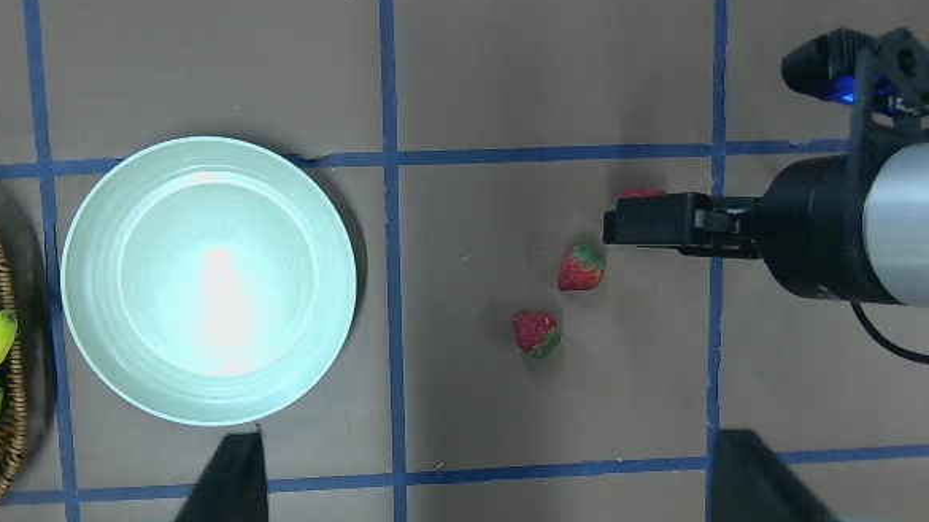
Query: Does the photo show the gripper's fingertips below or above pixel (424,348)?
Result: The gripper's fingertips appear below pixel (424,348) in the photo.
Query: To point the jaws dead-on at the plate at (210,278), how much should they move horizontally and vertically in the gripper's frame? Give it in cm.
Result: Move 17.5 centimeters left and 4.3 centimeters down.
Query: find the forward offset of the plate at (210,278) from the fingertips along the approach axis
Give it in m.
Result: Approximately 0.354 meters.
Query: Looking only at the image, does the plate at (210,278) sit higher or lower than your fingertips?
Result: The plate at (210,278) is higher in the image.
